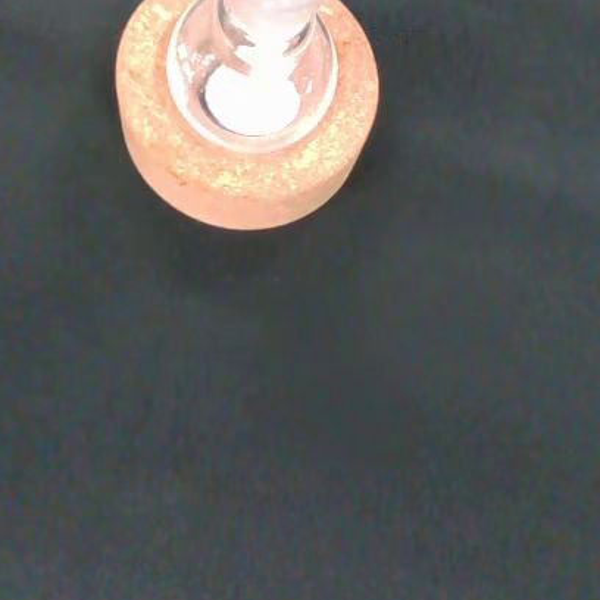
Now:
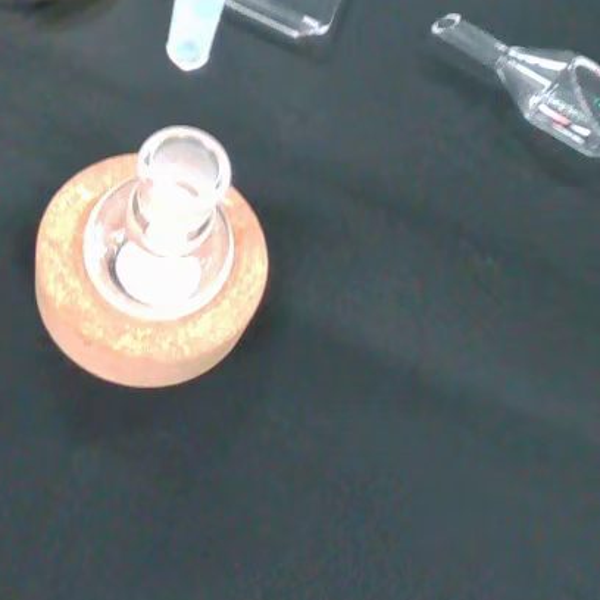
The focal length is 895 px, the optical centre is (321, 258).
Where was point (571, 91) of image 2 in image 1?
out of view
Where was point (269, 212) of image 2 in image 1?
[377, 24]
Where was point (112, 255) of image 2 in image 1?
[200, 81]
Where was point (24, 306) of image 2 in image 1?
[113, 146]
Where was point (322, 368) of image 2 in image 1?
[448, 198]
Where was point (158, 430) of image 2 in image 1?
[269, 275]
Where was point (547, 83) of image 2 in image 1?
out of view
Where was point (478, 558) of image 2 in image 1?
out of view
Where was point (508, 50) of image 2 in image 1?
out of view
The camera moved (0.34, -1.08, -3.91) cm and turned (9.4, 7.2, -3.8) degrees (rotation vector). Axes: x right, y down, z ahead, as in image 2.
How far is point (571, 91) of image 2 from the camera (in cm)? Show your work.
Same point in image 1: out of view, so can't triangulate
Depth by eye ≈ 42.0 cm
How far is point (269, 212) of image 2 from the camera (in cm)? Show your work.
Same point in image 1: (377, 24)
Lens distortion: small
With the camera's turn undone = (377, 24) rotated by (-9.4, -7.2, 3.8) degrees = (274, 176)
Disparity in y = 176 − 212 = -36 px
Pixels from centre = 176 − 258 = -82 px
Depth = (focal length × move down − pixels from centre × move ahead) ÷ disparity = (895 × (-1.08) − (-82) × (-3.91)) ÷ (-36) = (-966.6 − 320.62) ÷ (-36) = -1287.22 ÷ (-36) = 35.8 cm
